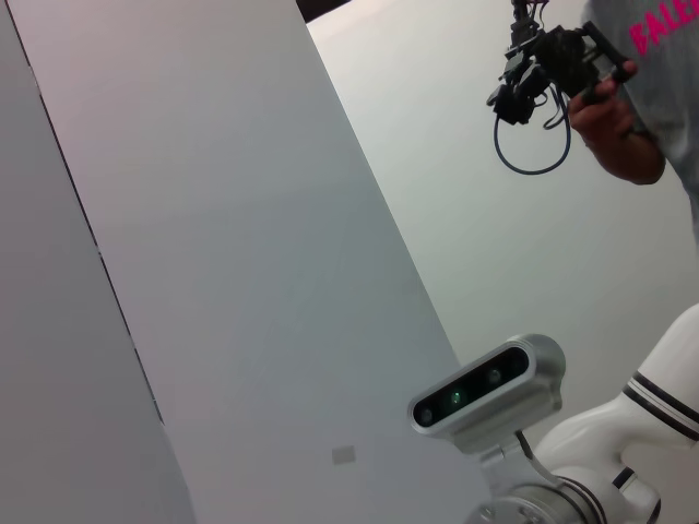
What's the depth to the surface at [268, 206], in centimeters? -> 96.8 centimeters
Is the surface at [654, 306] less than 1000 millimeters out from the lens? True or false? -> False
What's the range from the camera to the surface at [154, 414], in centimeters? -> 90.7 centimeters
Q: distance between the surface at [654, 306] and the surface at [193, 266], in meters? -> 1.624 meters
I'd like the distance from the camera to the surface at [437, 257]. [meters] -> 2.262 meters
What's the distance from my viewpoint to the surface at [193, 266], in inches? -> 37.6 inches
